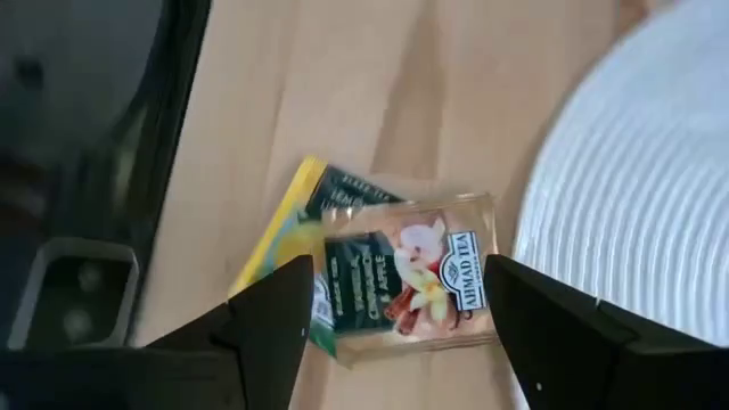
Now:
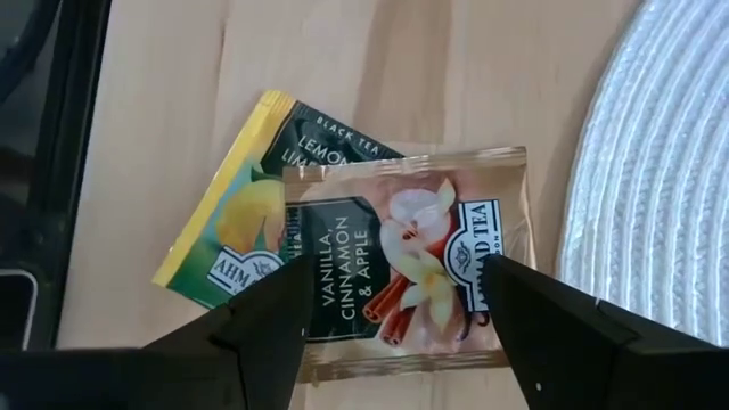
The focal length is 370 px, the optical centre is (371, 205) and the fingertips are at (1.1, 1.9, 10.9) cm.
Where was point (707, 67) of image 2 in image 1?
[610, 137]
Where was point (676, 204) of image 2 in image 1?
[586, 230]
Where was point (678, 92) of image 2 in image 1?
[591, 153]
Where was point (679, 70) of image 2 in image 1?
[591, 140]
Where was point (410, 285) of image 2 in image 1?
[416, 293]
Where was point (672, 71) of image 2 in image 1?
[587, 141]
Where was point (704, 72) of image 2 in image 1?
[608, 140]
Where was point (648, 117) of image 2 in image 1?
[572, 170]
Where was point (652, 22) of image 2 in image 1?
[575, 110]
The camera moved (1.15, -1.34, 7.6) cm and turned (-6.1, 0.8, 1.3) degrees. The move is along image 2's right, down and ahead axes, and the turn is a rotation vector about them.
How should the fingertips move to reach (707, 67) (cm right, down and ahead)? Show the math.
Same point in image 1: (610, 137)
Lens distortion: small
With the camera's turn undone = (610, 137) rotated by (6.1, -0.8, -1.3) degrees = (607, 91)
Disparity in x = 607 - 707 = -100 px
Pixels from centre = 607 - 371 = 236 px
Depth = (focal length * move right - pixels from centre * move ahead) / disparity = (370 * 1.15 - 236 * 7.6) / (-100) = (425.5 - 1793.6) / (-100) = -1368.1 / (-100) = 13.7 cm
Right of the camera ~ 12.6 cm
Down from the camera ~ -5.1 cm
From the fingertips = (right, down, depth) - fingertips = (12.6, -5.1, 13.7) - (1.1, 1.9, 10.9) = (11.5, -7.0, 2.8) cm
Would closing now pinch that exact spot? no
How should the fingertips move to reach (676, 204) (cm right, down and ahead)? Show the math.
Same point in image 1: (586, 230)
Lens distortion: small
With the camera's turn undone = (586, 230) rotated by (6.1, -0.8, -1.3) degrees = (579, 186)
Disparity in x = 579 - 676 = -97 px
Pixels from centre = 579 - 371 = 208 px
Depth = (focal length * move right - pixels from centre * move ahead) / disparity = (370 * 1.15 - 208 * 7.6) / (-97) = (425.5 - 1580.8) / (-97) = -1155.3 / (-97) = 11.9 cm
Right of the camera = (x - centre x) * depth / focal length = (676 - 371) * 11.9 / 370 = 9.8 cm
Down from the camera = (y - centre y) * depth / focal length = (204 - 205) * 11.9 / 370 = 0.0 cm
From the fingertips = (right, down, depth) - fingertips = (9.8, 0.0, 11.9) - (1.1, 1.9, 10.9) = (8.7, -1.9, 1.0) cm
Would closing now pinch that exact spot? no
